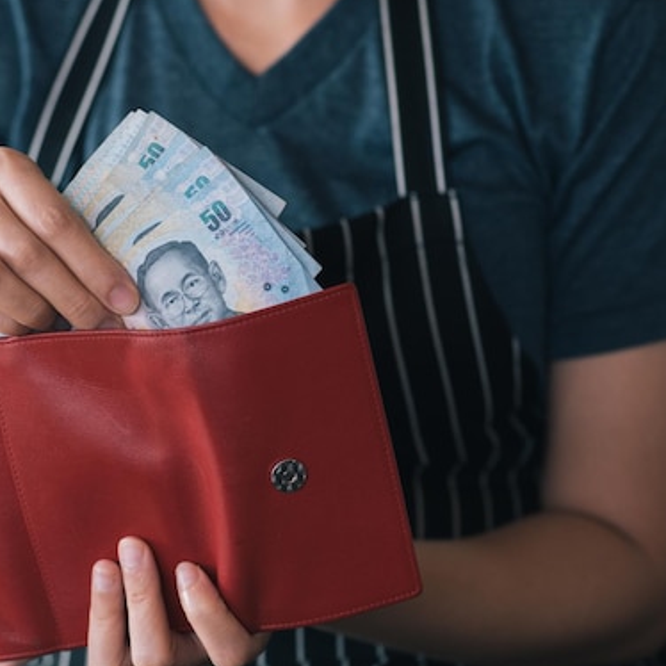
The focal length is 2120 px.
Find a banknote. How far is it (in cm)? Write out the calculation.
Position in the image: (186, 228)
Edges: (89, 157), (289, 300)
Span in the image = √((289 - 89)² + (300 - 157)²) = 246 px
Actual span ≈ 7.3 cm
Depth = focal length · actual span / span in the image = 2120 · 7.3 / 246 = 62.9 cm
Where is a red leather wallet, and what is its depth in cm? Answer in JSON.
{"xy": [141, 467], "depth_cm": 61.7}
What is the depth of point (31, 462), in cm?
62.2
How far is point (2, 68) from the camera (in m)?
0.80
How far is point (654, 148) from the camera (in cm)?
76.5
